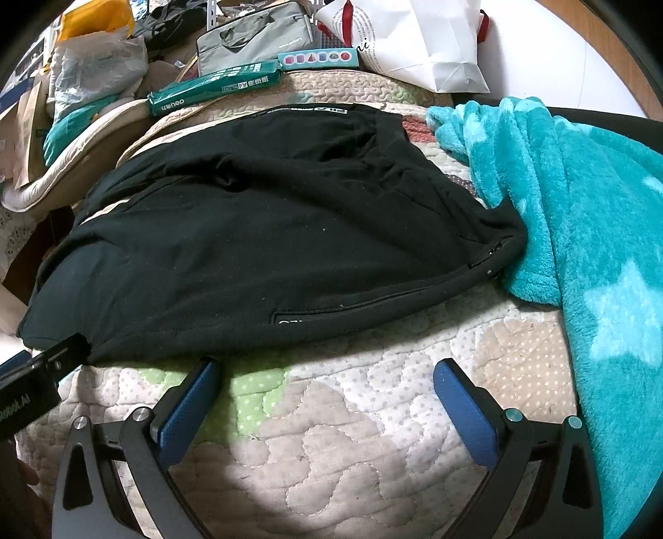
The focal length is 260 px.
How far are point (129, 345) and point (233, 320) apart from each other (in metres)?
0.065

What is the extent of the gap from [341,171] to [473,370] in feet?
0.621

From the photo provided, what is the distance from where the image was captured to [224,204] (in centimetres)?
18.3

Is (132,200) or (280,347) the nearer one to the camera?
(280,347)

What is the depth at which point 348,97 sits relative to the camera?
466 millimetres

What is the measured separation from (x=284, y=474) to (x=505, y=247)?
0.516 ft

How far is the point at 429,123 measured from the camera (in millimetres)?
310

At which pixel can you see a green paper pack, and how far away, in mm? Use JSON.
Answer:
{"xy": [216, 84], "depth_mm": 383}

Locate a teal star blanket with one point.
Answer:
[580, 231]

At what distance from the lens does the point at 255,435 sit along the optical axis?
0.283 ft

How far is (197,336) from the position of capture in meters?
0.103

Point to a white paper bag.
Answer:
(422, 42)

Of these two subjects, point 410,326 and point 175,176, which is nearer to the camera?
point 410,326

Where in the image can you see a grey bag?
(257, 37)

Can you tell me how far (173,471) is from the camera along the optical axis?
0.070m

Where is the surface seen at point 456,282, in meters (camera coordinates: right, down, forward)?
(0.062, -0.002, 0.113)

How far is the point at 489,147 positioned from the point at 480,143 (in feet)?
0.049

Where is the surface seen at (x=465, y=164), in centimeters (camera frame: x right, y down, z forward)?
(17.0, -15.0, 25.6)

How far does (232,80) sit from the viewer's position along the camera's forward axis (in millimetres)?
386

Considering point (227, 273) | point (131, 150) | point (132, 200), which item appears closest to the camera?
point (227, 273)

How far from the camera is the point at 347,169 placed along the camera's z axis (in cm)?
21.5
